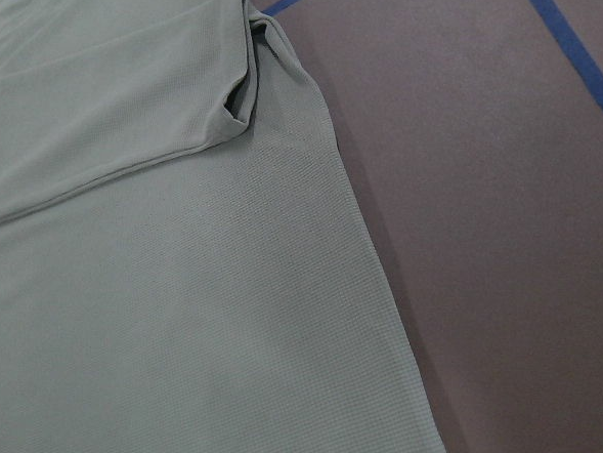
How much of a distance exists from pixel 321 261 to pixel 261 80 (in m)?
0.142

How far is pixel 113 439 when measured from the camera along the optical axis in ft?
0.974

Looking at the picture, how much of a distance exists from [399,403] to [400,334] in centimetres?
3.3

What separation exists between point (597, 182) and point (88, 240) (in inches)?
12.94

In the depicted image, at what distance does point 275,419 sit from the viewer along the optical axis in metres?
0.257

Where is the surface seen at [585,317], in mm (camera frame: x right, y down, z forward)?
(130, 41, 213)

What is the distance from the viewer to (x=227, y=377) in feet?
0.905

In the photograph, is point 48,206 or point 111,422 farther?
point 48,206

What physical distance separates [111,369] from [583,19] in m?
0.350

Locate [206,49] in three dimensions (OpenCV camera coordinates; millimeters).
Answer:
(-71, -133, 356)

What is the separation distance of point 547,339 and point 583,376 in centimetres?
2.0

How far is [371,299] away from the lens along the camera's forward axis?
0.253 meters

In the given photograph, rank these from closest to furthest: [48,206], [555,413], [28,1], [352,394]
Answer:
1. [555,413]
2. [352,394]
3. [48,206]
4. [28,1]

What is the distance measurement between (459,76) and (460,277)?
0.117 meters

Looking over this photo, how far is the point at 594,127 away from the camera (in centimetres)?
23.3

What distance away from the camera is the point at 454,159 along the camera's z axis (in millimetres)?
259

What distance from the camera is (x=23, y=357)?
0.348 meters

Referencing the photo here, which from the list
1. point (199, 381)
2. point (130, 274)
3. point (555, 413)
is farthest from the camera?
point (130, 274)

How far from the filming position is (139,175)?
35.2cm

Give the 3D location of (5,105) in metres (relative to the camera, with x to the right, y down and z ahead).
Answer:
(-0.277, -0.114, 0.448)

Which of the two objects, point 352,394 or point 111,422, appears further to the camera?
point 111,422

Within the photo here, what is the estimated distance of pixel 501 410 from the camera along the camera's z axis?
21.7cm

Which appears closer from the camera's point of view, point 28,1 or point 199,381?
point 199,381
